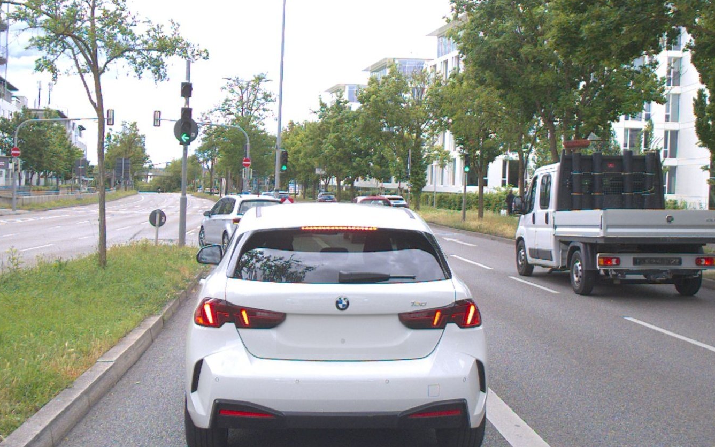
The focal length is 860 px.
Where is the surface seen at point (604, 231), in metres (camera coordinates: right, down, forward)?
(3.78, 0.11, 13.44)

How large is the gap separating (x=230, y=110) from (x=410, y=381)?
245ft

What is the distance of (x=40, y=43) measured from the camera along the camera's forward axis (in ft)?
46.8

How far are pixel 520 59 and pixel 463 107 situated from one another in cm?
543

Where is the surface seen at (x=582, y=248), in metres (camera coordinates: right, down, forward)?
(3.91, 0.41, 15.25)

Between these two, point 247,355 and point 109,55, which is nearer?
point 247,355

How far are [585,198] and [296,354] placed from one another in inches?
446

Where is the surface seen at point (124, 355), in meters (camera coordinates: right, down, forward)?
(-2.05, 1.10, 7.55)

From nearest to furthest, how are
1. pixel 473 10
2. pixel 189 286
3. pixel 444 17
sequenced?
pixel 189 286
pixel 473 10
pixel 444 17

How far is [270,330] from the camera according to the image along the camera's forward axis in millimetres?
4645

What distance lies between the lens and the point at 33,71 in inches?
570

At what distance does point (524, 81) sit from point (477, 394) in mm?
26702

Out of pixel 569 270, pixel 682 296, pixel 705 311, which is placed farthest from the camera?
pixel 569 270

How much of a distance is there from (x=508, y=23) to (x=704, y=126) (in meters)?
8.60

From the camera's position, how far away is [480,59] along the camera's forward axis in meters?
30.0

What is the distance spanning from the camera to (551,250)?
638 inches

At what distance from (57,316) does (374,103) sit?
173 feet

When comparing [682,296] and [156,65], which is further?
[682,296]

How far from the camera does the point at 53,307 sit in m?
9.72

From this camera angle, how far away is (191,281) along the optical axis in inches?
564

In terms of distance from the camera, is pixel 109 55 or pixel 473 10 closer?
pixel 109 55

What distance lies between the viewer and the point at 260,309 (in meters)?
4.59

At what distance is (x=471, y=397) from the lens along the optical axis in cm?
467
